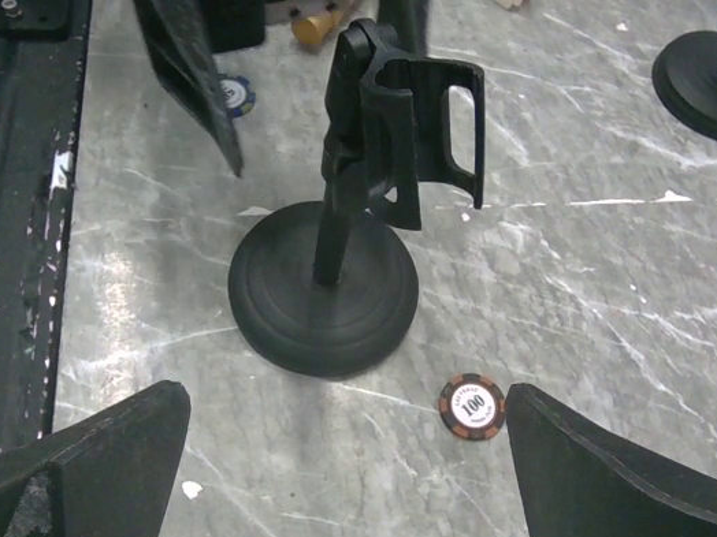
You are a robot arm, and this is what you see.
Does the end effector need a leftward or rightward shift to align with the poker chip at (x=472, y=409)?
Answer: right
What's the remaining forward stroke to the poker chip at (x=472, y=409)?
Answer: about 0.10 m
